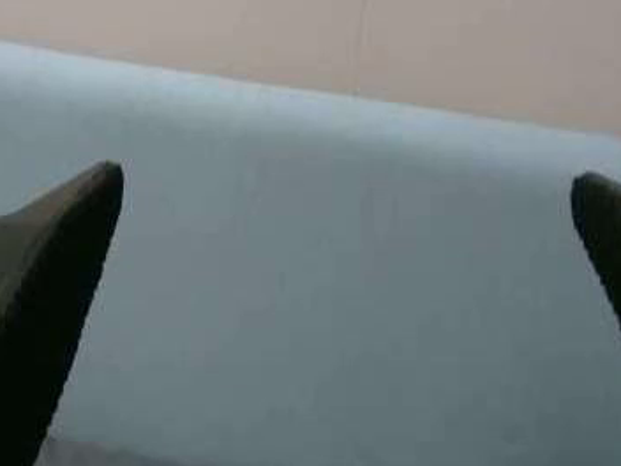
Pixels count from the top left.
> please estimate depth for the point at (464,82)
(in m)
0.484m
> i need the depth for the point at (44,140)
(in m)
0.398m
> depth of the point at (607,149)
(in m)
0.421m
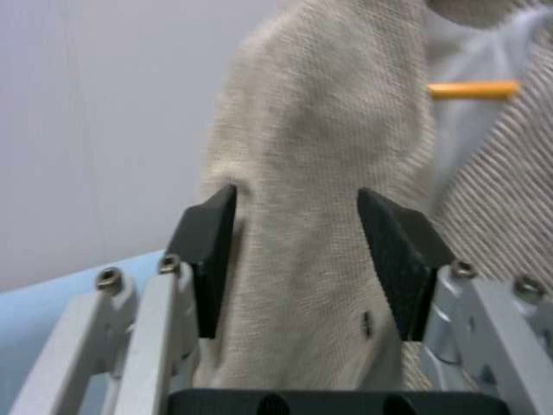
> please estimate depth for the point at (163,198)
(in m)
0.628m
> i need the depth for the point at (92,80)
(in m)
0.554m
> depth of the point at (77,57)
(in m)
0.544m
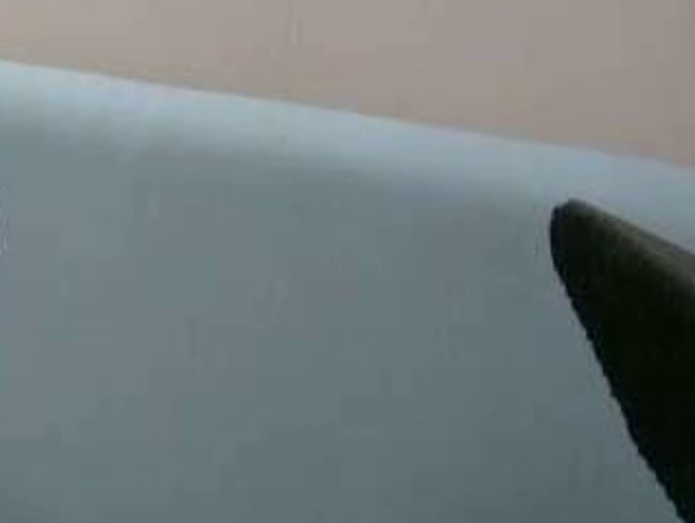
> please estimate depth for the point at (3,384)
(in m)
0.386m
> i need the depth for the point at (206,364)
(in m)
0.400m
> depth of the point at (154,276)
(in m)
0.388m
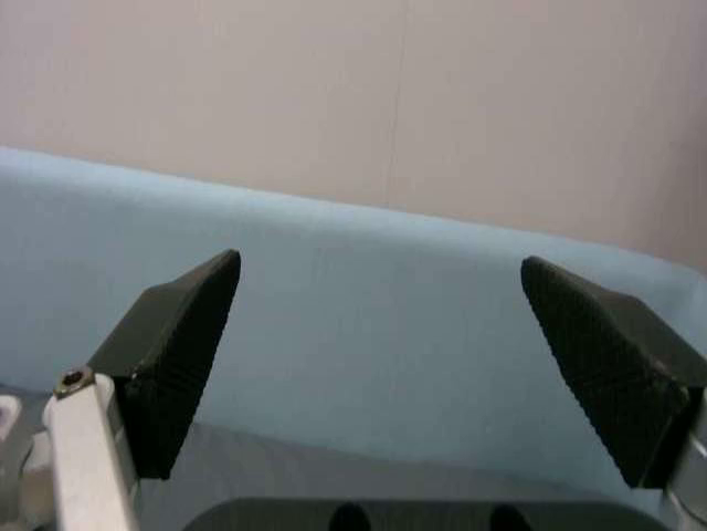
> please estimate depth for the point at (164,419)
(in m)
0.080m
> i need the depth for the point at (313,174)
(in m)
0.492m
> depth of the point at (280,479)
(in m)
0.417m
